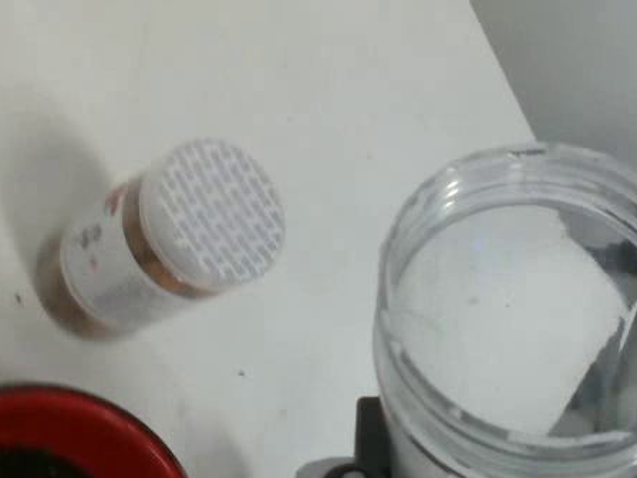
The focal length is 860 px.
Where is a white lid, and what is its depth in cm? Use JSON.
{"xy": [209, 205], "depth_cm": 36.3}
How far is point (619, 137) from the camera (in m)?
1.056
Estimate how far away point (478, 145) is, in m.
0.714
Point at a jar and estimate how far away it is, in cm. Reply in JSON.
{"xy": [186, 231], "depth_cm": 35.1}
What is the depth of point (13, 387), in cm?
34.7
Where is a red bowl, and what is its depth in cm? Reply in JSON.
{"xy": [70, 423], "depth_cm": 37.2}
